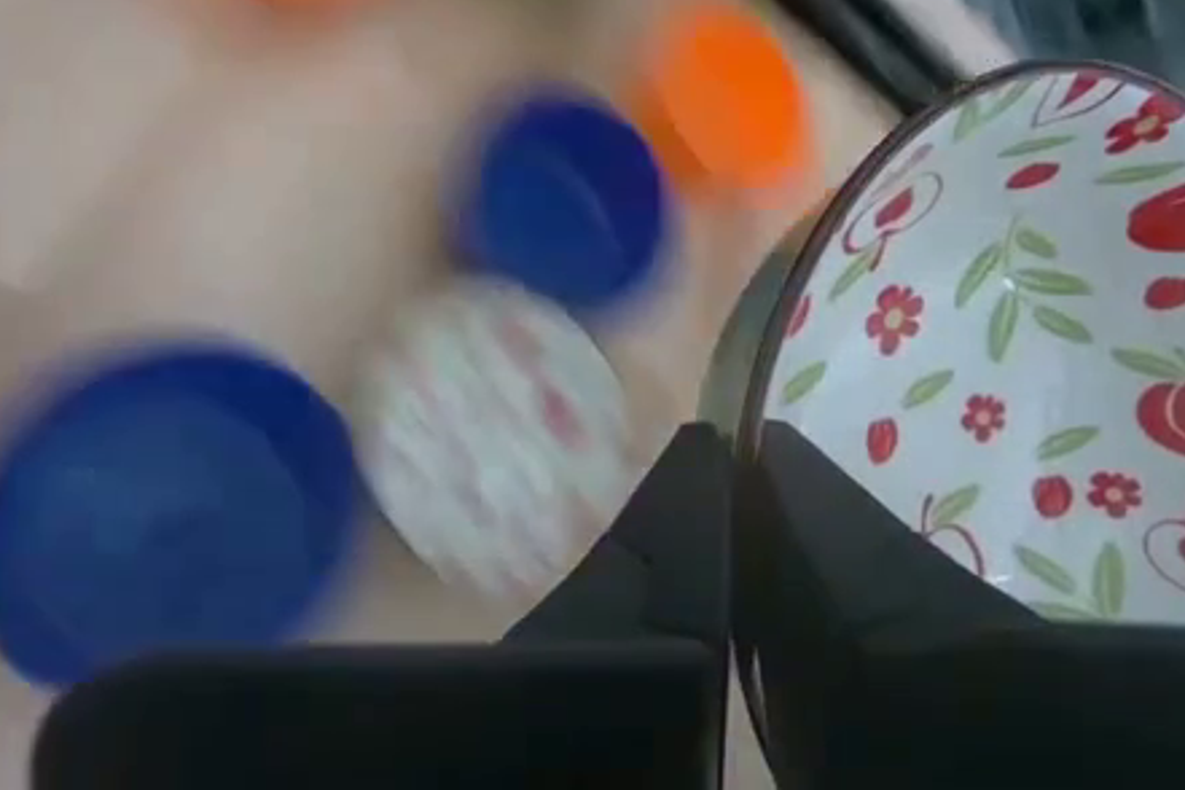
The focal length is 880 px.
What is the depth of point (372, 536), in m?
0.362
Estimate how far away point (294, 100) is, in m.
0.391
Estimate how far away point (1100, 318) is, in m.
0.164
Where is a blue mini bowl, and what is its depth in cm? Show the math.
Location: (565, 208)
Endpoints: (483, 161), (665, 239)
Size in the image = √((665 − 483)² + (239 − 161)²) = 198 px
True size ≈ 10.0 cm
Depth = focal length × true size / size in the image = 880 × 10.0 / 198 = 44.4 cm
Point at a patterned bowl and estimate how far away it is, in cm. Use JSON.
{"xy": [1038, 358], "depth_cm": 16.5}
